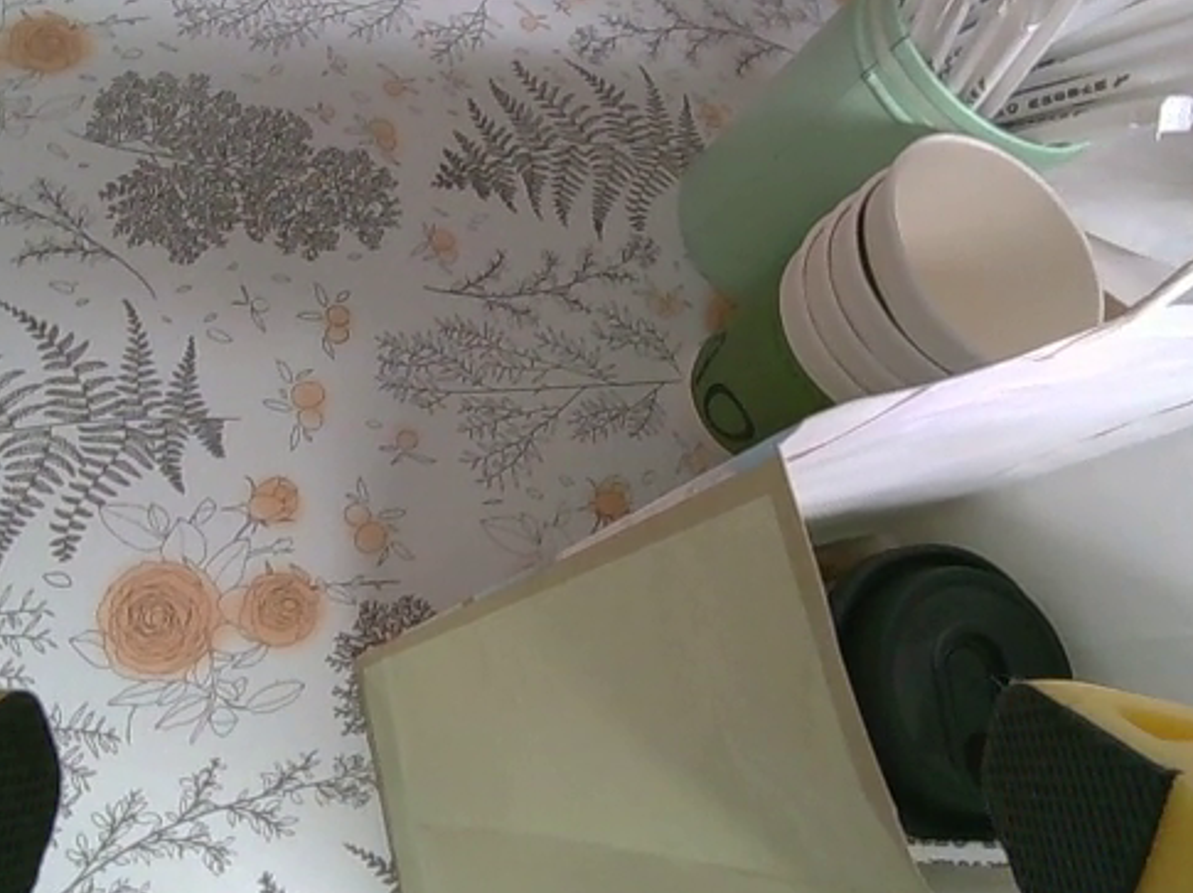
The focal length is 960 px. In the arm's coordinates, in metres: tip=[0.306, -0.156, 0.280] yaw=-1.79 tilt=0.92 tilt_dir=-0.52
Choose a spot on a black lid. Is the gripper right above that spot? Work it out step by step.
Black lid: at (938, 626)
Going straight down, the gripper lands at: (236, 780)
Offset right in the image: about 0.187 m
Offset up in the image: about 0.039 m
Image right, in the arm's axes = (cos(yaw), sin(yaw)) = (cos(-1.79), sin(-1.79)) = (-0.217, -0.976)
Image up, in the arm's axes = (-sin(yaw), cos(yaw)) = (0.976, -0.217)
Move = offset right * image right + offset up * image up = 0.187 * (-0.217, -0.976) + 0.039 * (0.976, -0.217) = (-0.003, -0.191) m
Goal = tip + move = (0.306, -0.156) + (-0.003, -0.191) = (0.303, -0.347) m
Distance to move = sqrt((-0.003)^2 + (-0.191)^2) = 0.191 m
Lined up (within 0.02 m)? 0.191 >= 0.02, so no
